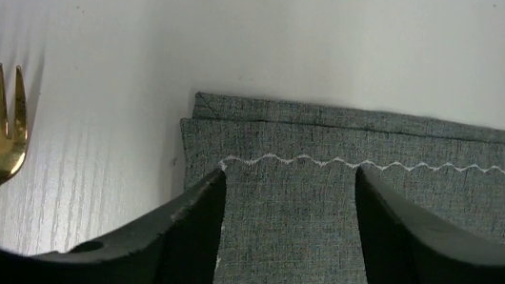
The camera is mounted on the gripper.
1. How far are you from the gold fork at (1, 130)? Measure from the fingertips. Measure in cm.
Approximately 13.1 centimeters.
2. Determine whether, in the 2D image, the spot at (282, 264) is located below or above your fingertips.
Below.
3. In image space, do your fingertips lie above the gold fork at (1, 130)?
No.
